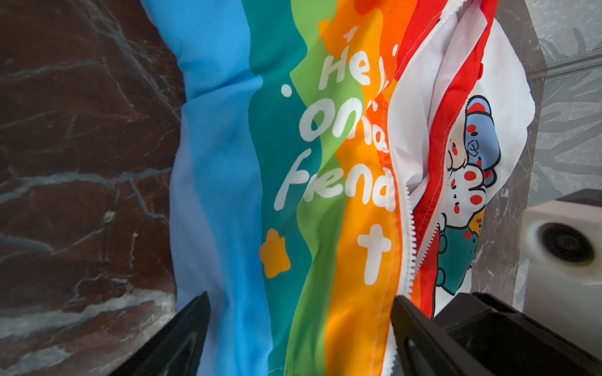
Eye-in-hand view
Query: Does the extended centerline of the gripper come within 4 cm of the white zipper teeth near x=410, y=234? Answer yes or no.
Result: No.
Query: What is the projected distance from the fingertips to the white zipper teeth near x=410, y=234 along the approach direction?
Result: 4 cm from the fingertips.
